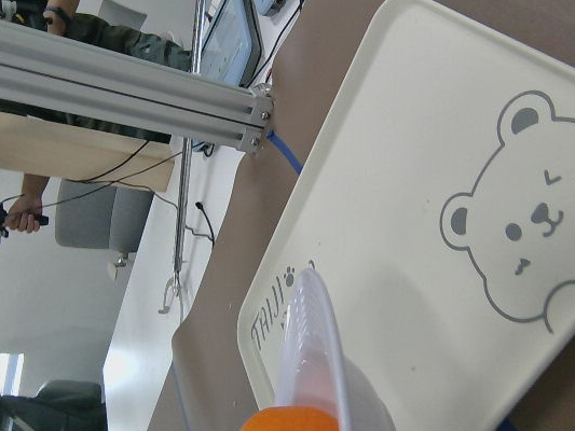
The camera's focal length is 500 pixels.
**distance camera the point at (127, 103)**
It's roughly 0.491 metres from the lens.

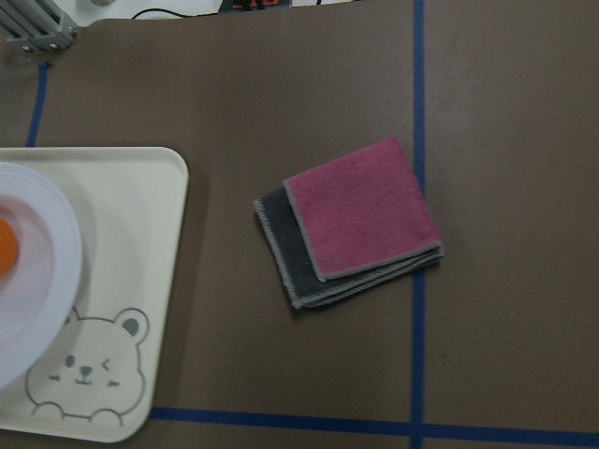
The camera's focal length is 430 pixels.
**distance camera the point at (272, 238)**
It's roughly 0.381 metres from the lens.

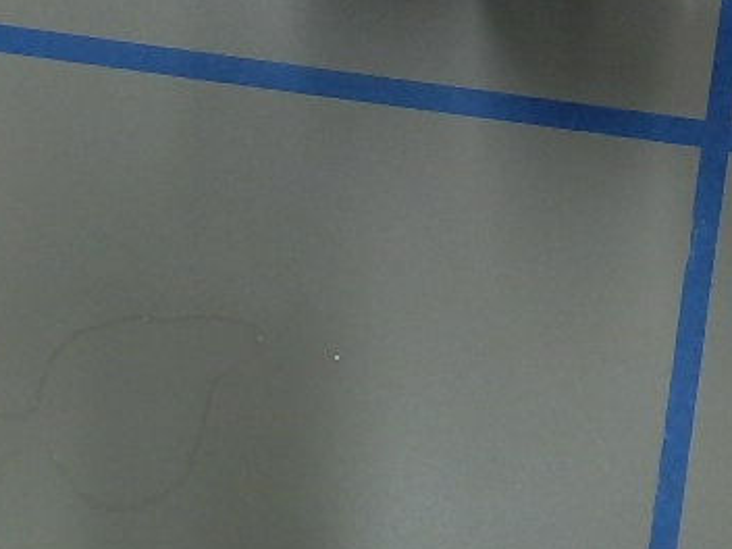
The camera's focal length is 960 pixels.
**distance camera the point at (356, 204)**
It's roughly 0.345 metres from the lens.

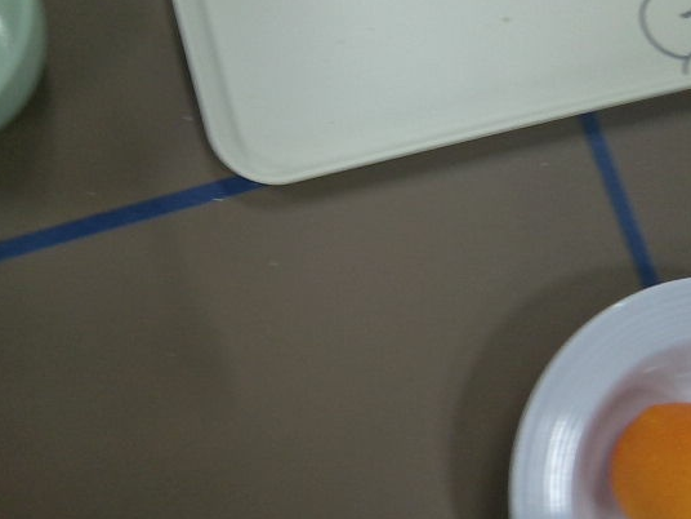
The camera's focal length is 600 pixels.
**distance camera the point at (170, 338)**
It's roughly 0.310 metres from the lens.

